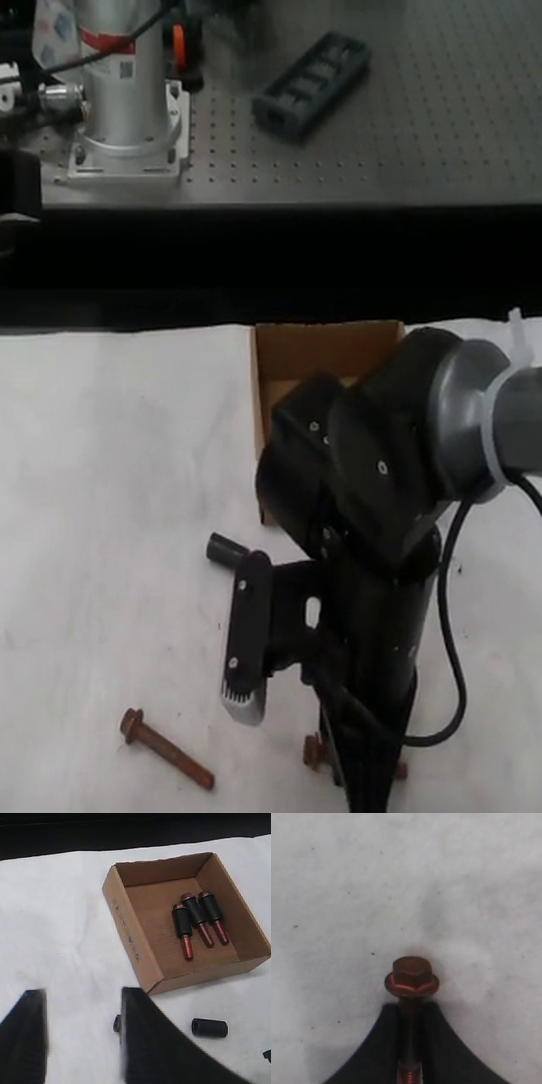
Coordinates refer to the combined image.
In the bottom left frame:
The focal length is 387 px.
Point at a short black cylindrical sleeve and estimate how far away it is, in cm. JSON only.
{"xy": [208, 1027], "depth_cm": 41.4}
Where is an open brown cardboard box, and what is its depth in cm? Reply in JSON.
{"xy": [126, 923], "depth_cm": 45.0}
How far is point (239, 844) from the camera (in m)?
0.60
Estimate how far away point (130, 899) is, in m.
0.50
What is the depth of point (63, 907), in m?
0.48
